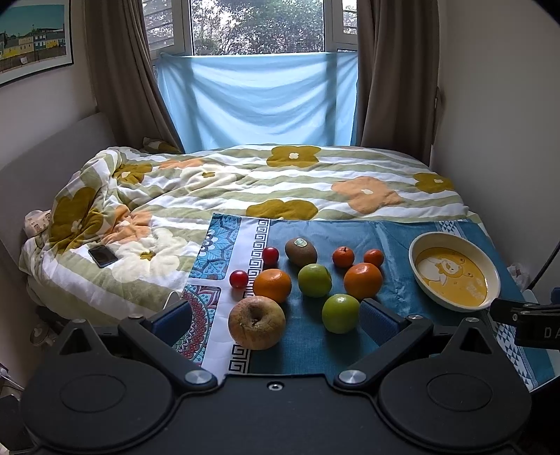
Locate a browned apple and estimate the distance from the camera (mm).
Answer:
(257,322), 313 mm

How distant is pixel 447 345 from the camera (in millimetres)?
69

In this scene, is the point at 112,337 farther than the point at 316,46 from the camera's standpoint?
No

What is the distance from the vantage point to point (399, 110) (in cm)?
135.8

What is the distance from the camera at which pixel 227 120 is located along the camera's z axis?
1608 millimetres

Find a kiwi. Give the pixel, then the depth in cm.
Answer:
(301, 251), 44.5 cm

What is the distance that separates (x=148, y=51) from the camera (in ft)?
3.858

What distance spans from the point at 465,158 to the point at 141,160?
1806mm

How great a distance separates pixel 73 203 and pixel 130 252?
36.0 centimetres

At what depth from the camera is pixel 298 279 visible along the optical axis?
0.397 meters

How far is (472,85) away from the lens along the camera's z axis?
2.819 feet

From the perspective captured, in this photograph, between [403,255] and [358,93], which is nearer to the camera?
[403,255]

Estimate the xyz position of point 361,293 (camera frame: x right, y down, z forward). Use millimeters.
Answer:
(130, 76, 376)

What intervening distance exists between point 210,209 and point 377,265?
73.1cm

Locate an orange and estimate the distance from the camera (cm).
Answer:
[272,285], 38.1 cm

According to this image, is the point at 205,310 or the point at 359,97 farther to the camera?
the point at 359,97

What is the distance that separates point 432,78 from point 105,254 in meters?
1.909

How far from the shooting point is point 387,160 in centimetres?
126.9

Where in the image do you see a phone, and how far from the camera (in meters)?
[103, 256], 0.782 meters

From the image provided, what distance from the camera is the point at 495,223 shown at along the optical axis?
0.897m

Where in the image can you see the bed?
(280,182)

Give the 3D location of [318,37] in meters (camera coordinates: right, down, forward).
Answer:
(0.272, -1.299, 1.259)
